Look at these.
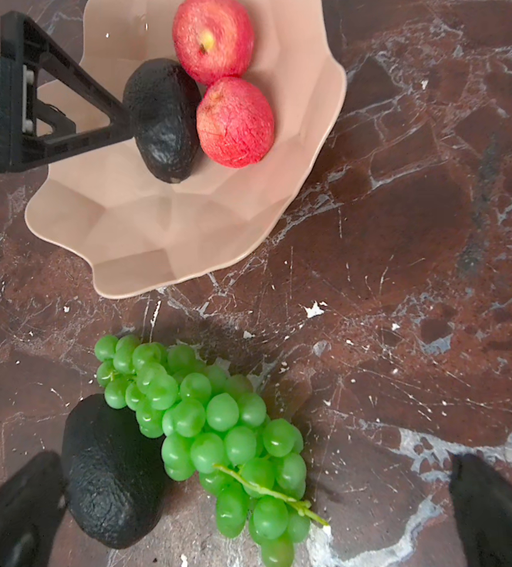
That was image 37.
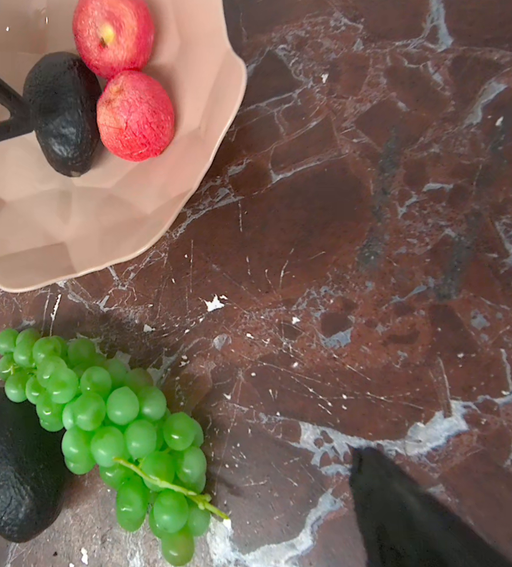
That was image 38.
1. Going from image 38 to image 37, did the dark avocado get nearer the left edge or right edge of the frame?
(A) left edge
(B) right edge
(B)
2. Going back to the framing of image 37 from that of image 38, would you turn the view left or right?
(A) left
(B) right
(A)
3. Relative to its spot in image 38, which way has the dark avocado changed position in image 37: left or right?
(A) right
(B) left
(A)
